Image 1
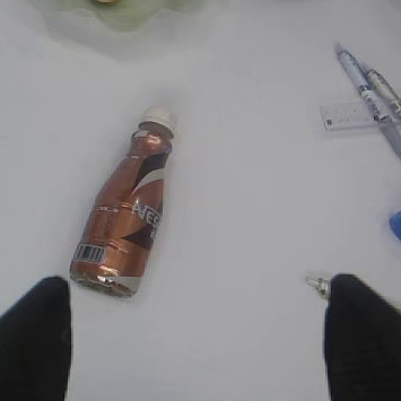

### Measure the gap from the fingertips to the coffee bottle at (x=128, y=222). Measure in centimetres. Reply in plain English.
Measured at the fingertips, my distance to the coffee bottle at (x=128, y=222) is 32.1 cm.

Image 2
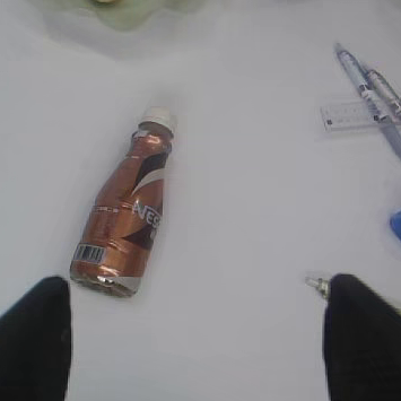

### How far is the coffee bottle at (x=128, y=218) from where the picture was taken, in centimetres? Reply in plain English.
The coffee bottle at (x=128, y=218) sits 43.9 cm from the camera.

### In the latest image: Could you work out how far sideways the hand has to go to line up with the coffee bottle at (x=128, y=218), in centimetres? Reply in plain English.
Relative to the jaws, the side-to-side position of the coffee bottle at (x=128, y=218) is 5.2 cm left.

